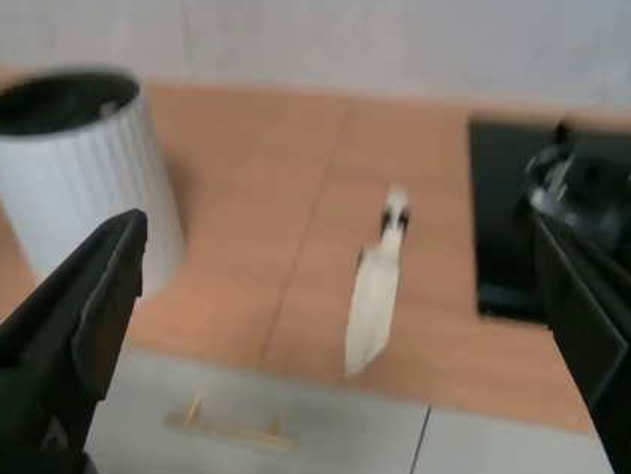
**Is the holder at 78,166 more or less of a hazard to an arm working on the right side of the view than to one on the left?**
less

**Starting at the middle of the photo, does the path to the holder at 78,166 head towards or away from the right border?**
away from

